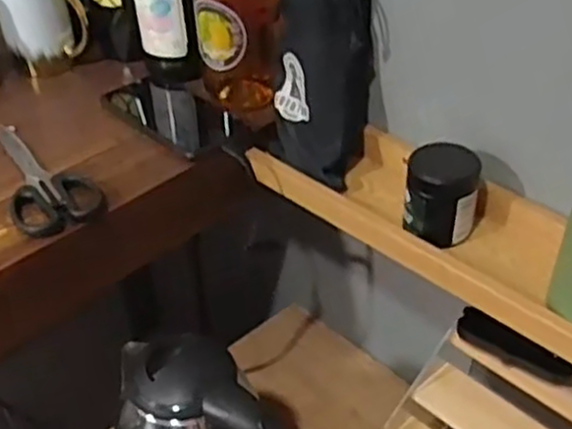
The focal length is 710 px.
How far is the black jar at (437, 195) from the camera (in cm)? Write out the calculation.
Edge pixels: (442, 141), (442, 249)
Physical size ≈ 8.8 cm
Apparent size = 249 − 141 = 108 px
Distance from the camera = focal length × physical size / apparent size = 710 × 8.8 / 108 = 57.9 cm
